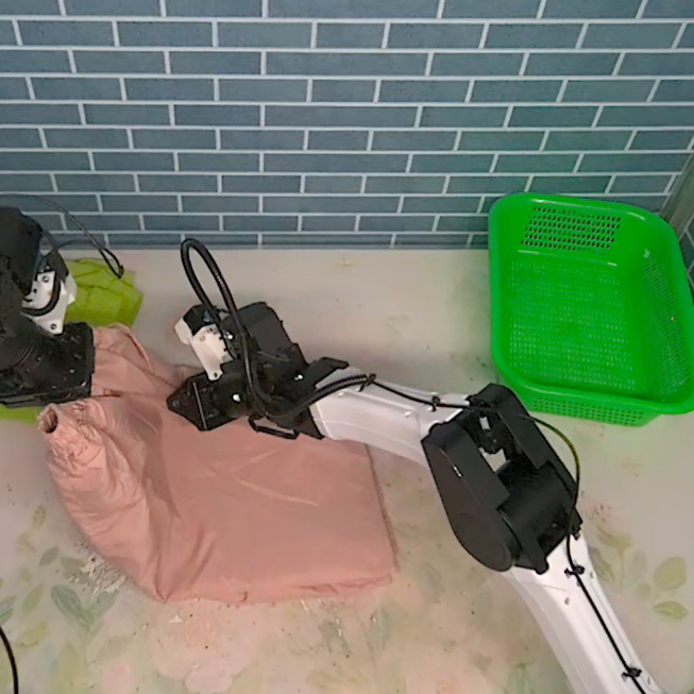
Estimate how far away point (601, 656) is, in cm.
64.3
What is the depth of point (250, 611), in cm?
88.1
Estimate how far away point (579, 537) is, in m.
0.65
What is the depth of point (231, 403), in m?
0.92
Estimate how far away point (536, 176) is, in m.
1.18
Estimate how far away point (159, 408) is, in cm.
102.1
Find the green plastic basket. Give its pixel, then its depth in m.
(594, 304), 1.182 m
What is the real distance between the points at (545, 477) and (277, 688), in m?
0.38
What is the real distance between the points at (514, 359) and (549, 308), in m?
0.12
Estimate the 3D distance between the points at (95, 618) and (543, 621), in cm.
48.1
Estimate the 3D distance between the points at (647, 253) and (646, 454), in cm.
32.7
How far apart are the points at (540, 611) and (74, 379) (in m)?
0.45
